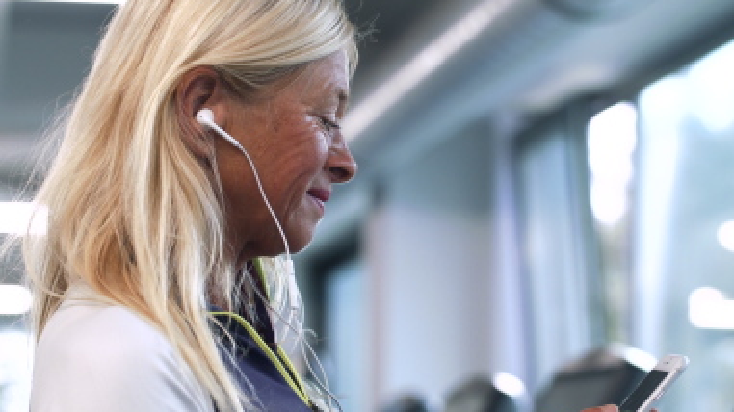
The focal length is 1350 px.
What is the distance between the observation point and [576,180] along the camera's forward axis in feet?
24.7

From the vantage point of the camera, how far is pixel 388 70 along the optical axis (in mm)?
6523

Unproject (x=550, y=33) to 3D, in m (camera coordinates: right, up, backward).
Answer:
(0.65, 0.61, -4.76)

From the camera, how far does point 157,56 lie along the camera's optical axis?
4.60ft

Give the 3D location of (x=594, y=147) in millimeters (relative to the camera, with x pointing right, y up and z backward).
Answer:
(1248, 323, -7370)

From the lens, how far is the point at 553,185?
25.6 ft

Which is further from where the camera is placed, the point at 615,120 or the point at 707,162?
the point at 615,120

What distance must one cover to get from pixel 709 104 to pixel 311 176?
4834 mm

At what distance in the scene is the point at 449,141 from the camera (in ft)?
28.4

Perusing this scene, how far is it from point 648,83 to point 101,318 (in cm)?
575

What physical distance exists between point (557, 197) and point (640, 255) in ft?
3.97

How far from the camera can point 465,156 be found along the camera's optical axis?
8647 mm

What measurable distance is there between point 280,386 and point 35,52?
6.32m

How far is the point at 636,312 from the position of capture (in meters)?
6.61

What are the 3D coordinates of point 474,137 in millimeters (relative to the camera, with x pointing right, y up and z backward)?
(690, 438, -8629)

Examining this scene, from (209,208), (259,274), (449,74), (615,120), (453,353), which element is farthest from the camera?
(453,353)

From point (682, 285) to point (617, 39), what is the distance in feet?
3.91

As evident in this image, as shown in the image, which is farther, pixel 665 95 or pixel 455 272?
pixel 455 272

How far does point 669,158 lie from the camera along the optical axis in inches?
252

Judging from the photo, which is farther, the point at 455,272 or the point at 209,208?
the point at 455,272

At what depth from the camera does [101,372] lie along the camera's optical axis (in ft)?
3.96

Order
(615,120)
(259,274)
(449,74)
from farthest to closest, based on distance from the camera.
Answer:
(615,120)
(449,74)
(259,274)

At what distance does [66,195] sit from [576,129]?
248 inches
